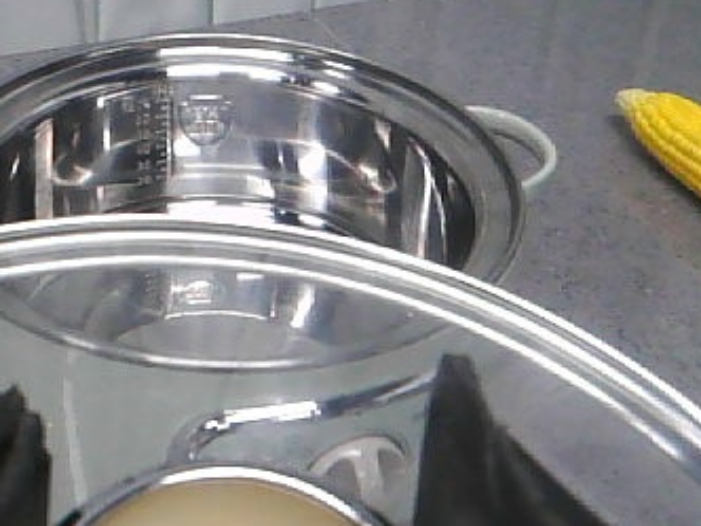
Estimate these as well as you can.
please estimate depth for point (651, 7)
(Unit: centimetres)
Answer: Approximately 93.1 cm.
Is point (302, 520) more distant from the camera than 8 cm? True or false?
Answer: true
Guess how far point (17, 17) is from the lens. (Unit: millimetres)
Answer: About 732 mm from the camera.
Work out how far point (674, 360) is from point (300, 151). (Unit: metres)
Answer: It comes to 0.221 m.
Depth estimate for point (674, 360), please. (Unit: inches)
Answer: Depth: 21.8 in.
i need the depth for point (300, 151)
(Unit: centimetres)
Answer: I'd say 50.7 cm.
